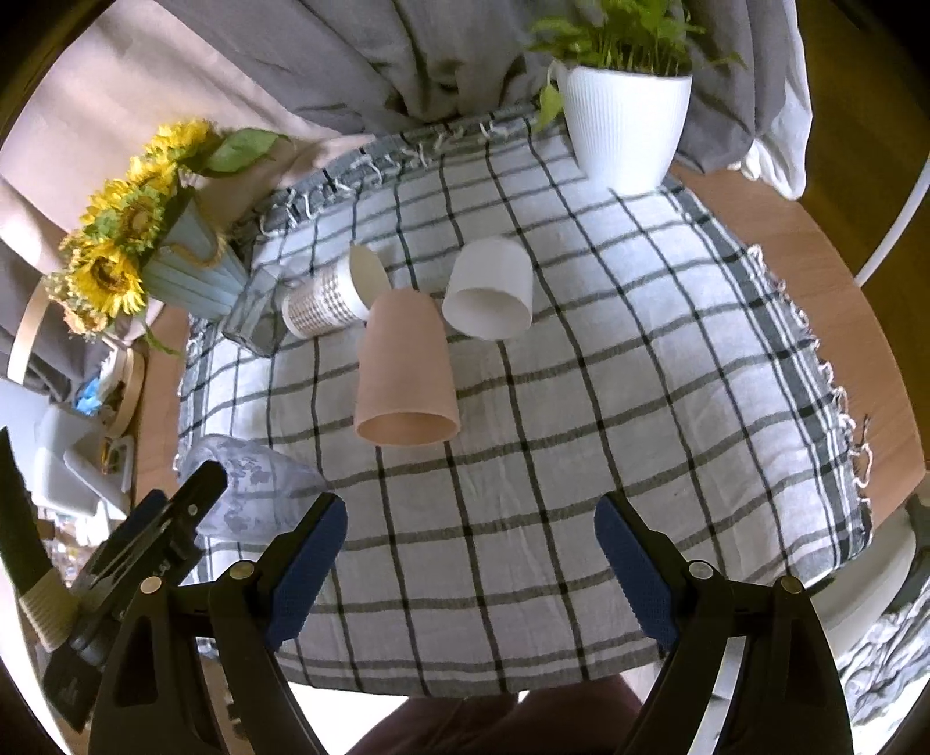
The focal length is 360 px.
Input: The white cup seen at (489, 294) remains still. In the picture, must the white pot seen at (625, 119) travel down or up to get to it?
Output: down
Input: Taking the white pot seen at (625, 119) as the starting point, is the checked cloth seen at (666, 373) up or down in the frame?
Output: down
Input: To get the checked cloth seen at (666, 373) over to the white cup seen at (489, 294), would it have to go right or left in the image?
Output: left
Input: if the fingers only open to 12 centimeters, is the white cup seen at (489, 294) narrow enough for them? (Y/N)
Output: Y
